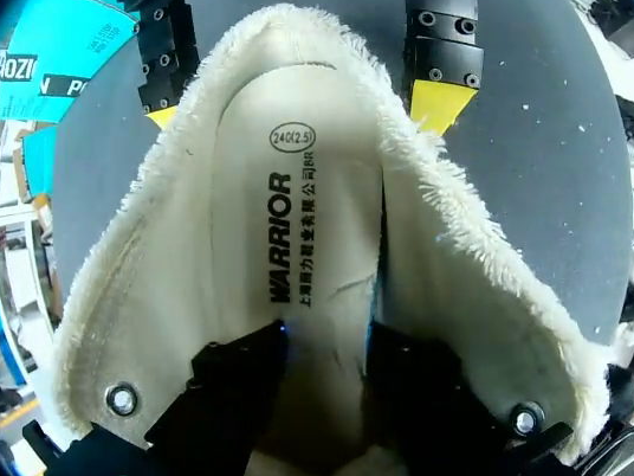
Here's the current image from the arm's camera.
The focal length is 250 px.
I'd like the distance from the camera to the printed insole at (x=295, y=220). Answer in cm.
9.7 centimetres
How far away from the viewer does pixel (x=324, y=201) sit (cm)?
9.5 centimetres
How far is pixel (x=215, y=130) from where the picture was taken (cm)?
8.9 centimetres
